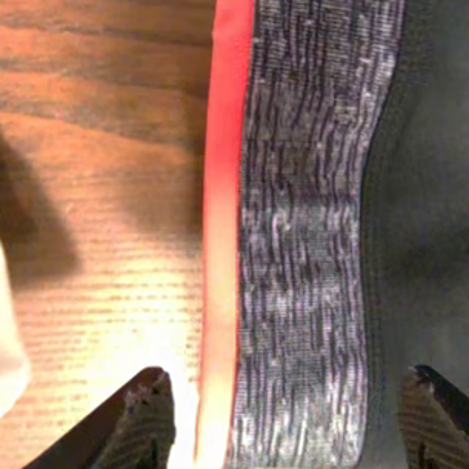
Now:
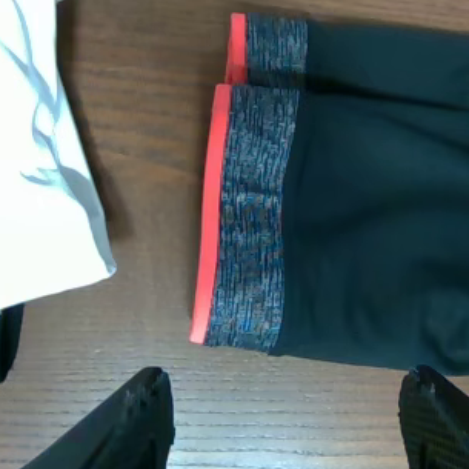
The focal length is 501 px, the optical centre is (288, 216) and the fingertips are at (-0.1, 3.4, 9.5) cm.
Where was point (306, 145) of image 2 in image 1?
[412, 91]
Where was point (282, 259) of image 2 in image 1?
[363, 337]
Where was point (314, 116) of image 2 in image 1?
[431, 35]
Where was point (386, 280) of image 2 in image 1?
out of view
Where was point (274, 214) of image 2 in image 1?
[346, 243]
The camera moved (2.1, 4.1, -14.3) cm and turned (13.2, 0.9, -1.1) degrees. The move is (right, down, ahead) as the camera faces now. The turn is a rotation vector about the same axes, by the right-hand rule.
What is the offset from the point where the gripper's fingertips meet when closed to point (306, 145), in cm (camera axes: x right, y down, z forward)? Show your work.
In image 1: (412, 91)
Lens distortion: small
With the camera's turn undone = (412, 91) rotated by (-13.2, -0.9, 1.1) degrees = (401, 211)
Disparity in x = 401 - 306 = 95 px
Pixels from centre = 401 - 288 = 113 px
Depth = (focal length × move right - pixels from centre × move ahead) / disparity = (501 × 2.1 - 113 × (-14.3)) / 95 = (1052.1 - (-1615.9)) / 95 = 2668 / 95 = 28.1 cm
Right of the camera = (x - centre x) × depth / focal length = (306 - 288) × 28.1 / 501 = 1.0 cm
Down from the camera = (y - centre y) × depth / focal length = (145 - 216) × 28.1 / 501 = -4.0 cm
From the fingertips = (right, down, depth) - fingertips = (1.0, -4.0, 28.1) - (-0.1, 3.4, 9.5) = (1.1, -7.4, 18.6) cm
Between the fingers? no
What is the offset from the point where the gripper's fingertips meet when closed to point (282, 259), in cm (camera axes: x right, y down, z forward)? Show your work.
In image 1: (363, 337)
Lens distortion: small
With the camera's turn undone = (363, 337) rotated by (-13.2, -0.9, 1.1) degrees = (358, 470)
Disparity in y = 470 - 259 = 211 px
Pixels from centre = 470 - 216 = 254 px
Depth = (focal length × move down - pixels from centre × move ahead) / disparity = (501 × 4.1 - 254 × (-14.3)) / 211 = (2054.1 - (-3632.2)) / 211 = 5686.3 / 211 = 26.9 cm
Right of the camera = (x - centre x) × depth / focal length = (282 - 288) × 26.9 / 501 = -0.3 cm
Down from the camera = (y - centre y) × depth / focal length = (259 - 216) × 26.9 / 501 = 2.3 cm
From the fingertips = (right, down, depth) - fingertips = (-0.3, 2.3, 26.9) - (-0.1, 3.4, 9.5) = (-0.2, -1.1, 17.4) cm
Between the fingers? no
